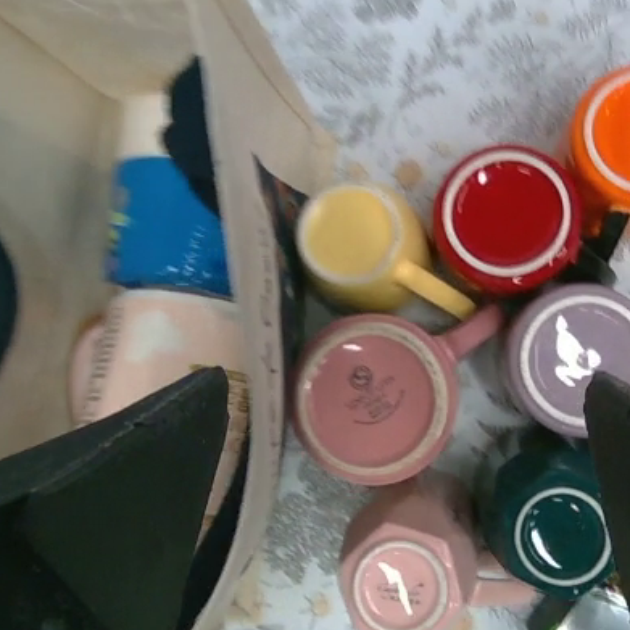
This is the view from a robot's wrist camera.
Prompt: I need to line up with the dark green mug at x=538, y=493. How far sideways, in mm? No need to be exact. Answer in a sentence.
Response: The horizontal offset in the image from the tool tip to the dark green mug at x=538, y=493 is 64 mm to the right.

Prompt: Along the approach direction, how far is the red mug at x=506, y=211 past the fingertips, in mm? No need to be exact. Answer in a sentence.
Response: Along where the gripper points, the separation between its tips and the red mug at x=506, y=211 is 181 mm.

Prompt: How far forward must the end effector still travel before its fingertips come level with the cloth bag at x=33, y=23, in mm? No need to be exact. Answer in a sentence.
Response: Projected onto the approach axis, the distance from the fingertips to the cloth bag at x=33, y=23 comes to 189 mm.

Prompt: Along the approach axis, how far is the dark green mug at x=538, y=493 ahead of the jaws, in mm? No need to be exact. Answer in a sentence.
Response: The fingertips would come level with the dark green mug at x=538, y=493 after a forward move of 45 mm.

Prompt: Would moving the gripper 9 mm in its pointing direction leave it still before the small pink mug at x=413, y=563? (yes/no)
Response: Yes.

